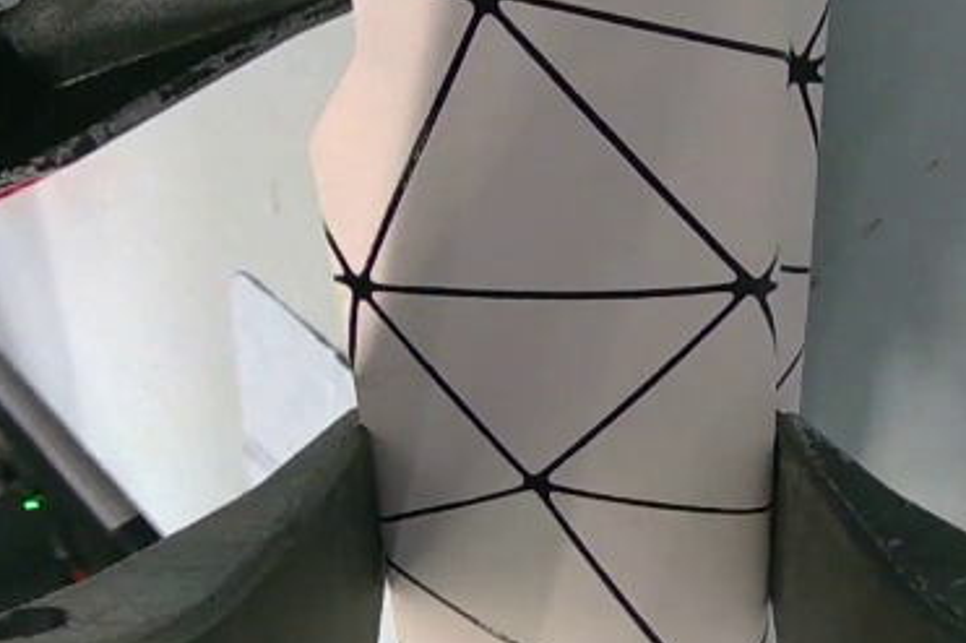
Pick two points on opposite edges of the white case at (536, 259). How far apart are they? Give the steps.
True span ≈ 5.2 cm
Opposite edges: (335, 261), (777, 258)
Apparent span = √((777 - 335)² + (261 - 258)²) = 442 px
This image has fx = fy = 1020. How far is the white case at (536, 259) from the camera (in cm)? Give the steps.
Depth = focal length · true span / apparent span = 1020 · 5.2 / 442 = 12.0 cm
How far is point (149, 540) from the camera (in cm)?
48.9
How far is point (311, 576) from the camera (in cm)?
9.8
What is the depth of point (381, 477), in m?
0.13
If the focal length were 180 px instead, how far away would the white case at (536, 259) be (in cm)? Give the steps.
Depth = focal length · true span / apparent span = 180 · 5.2 / 442 = 2.1 cm
